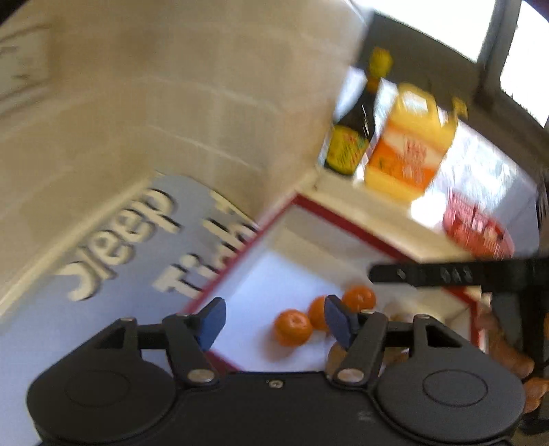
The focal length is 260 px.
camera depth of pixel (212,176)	31.0 cm
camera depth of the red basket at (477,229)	38.9 cm
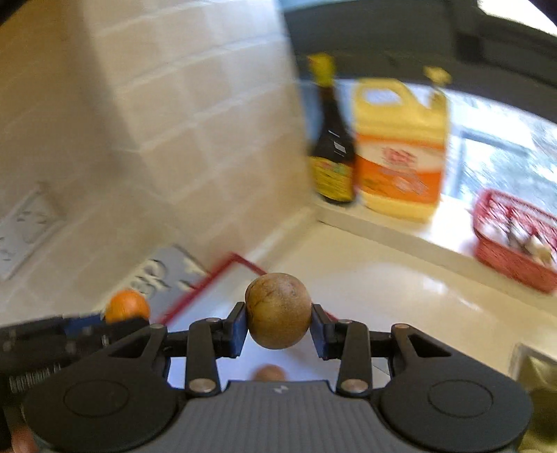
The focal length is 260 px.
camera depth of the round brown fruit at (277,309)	11.7 cm
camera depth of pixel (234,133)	30.4 cm
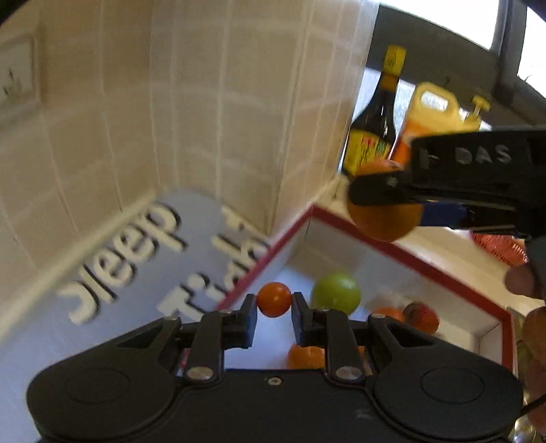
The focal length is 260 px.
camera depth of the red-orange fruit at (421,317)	22.2 cm
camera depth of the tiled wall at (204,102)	22.5 cm
